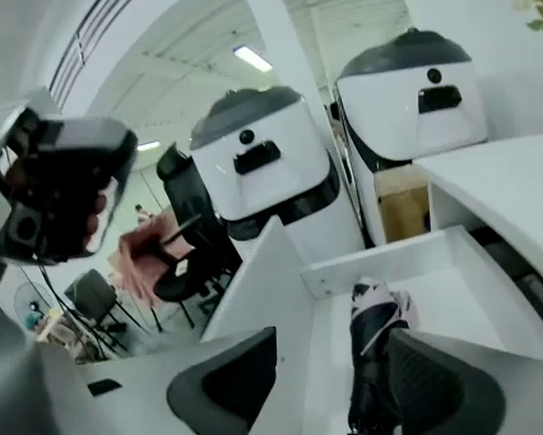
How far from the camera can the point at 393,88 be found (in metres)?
0.477

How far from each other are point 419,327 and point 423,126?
0.618 metres

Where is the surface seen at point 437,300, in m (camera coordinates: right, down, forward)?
(0.265, 0.136, 0.220)

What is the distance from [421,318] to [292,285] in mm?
225

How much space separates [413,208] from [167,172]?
4.843ft

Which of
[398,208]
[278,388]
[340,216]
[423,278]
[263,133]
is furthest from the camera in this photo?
[340,216]

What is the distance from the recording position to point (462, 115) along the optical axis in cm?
41.6

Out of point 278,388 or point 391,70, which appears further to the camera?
point 391,70

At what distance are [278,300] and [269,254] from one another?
0.236ft

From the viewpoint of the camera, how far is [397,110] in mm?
500

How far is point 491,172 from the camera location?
0.123 meters

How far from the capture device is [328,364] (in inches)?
9.68

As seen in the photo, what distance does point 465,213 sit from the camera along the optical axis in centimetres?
22.8

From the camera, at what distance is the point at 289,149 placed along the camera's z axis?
0.711m

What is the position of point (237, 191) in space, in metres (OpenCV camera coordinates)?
(-0.135, -0.101, 0.786)

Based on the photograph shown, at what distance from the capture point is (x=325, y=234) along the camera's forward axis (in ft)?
2.678

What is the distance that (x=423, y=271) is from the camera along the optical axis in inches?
10.72

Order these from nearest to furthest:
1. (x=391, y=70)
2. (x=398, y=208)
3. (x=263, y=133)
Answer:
(x=398, y=208) → (x=391, y=70) → (x=263, y=133)

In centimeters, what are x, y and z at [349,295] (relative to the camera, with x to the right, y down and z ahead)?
(14.9, 15.4, 33.6)

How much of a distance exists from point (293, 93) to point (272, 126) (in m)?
0.172

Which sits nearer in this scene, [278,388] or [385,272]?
[278,388]

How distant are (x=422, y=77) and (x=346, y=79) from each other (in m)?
0.277

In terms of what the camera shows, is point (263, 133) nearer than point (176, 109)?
Yes
